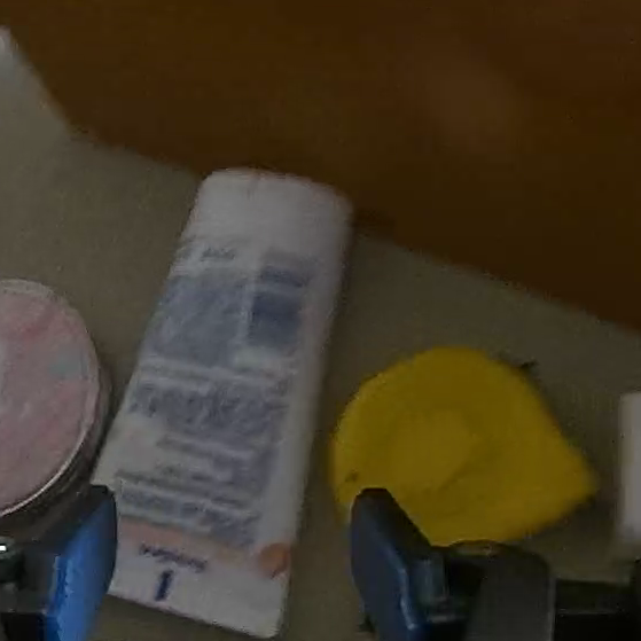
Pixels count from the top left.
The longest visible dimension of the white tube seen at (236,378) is 10.0 centimeters.
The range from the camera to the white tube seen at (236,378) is 17.6 centimeters.
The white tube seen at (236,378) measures 4.2 centimeters across.
